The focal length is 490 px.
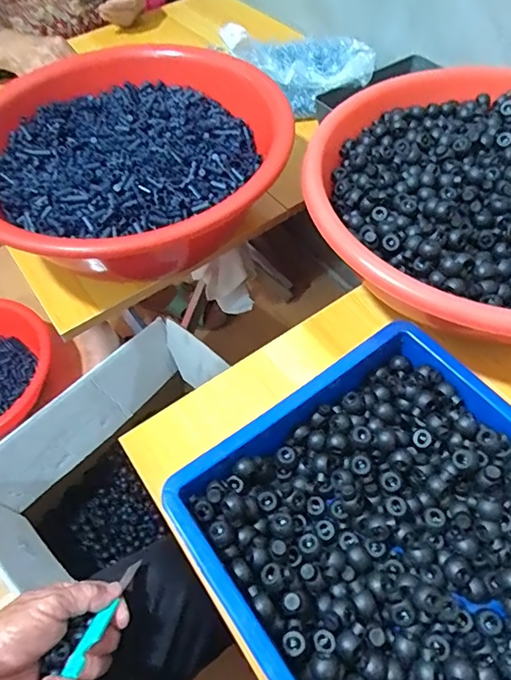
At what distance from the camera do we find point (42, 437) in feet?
2.377

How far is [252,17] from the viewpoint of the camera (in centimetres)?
100.3

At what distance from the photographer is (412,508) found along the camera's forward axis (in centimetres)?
37.6

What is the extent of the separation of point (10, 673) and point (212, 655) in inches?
7.92

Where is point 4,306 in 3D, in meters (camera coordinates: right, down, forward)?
(-0.552, -0.075, 1.062)

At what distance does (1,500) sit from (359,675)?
593 millimetres

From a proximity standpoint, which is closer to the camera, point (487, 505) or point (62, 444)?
point (487, 505)

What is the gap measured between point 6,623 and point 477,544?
35.4 cm

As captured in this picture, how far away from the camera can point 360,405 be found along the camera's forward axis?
0.412m

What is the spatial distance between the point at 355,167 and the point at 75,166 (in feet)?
0.967

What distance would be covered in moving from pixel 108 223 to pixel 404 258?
0.909 feet

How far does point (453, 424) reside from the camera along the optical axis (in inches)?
15.21

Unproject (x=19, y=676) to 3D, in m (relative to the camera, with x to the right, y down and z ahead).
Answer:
(-0.177, 0.252, 0.372)

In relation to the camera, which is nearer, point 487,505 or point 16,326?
point 487,505

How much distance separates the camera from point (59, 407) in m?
0.718

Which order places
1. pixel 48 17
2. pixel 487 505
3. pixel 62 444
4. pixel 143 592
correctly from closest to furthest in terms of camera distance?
pixel 487 505, pixel 143 592, pixel 62 444, pixel 48 17

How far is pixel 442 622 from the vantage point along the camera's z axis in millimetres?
331

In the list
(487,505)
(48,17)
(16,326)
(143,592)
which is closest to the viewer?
(487,505)

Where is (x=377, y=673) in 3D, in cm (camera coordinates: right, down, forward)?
(7.4, 20.3, 30.9)

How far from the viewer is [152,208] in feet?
1.578

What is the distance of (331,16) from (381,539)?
75.2 cm

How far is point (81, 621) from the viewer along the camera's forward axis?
414 mm
